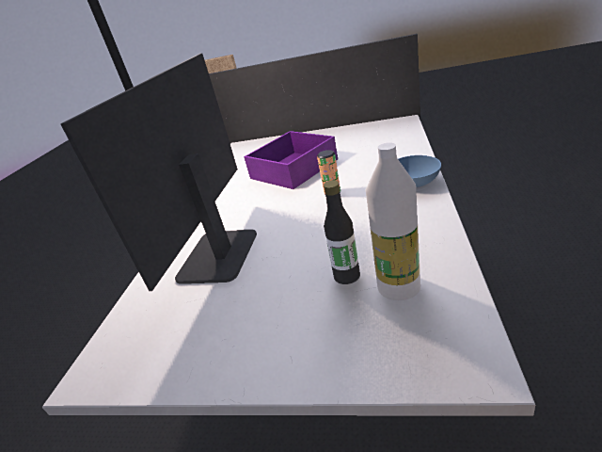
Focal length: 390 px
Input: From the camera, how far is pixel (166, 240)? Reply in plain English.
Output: 32.2 in.
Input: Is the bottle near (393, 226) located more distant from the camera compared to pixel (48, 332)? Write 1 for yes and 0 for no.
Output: 0
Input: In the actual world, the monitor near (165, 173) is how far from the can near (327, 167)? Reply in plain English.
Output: It's about 19.2 in.
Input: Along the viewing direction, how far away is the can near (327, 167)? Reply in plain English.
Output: That's 45.2 in.
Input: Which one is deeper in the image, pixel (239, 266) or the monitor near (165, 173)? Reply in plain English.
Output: Pixel (239, 266) is the farther one.
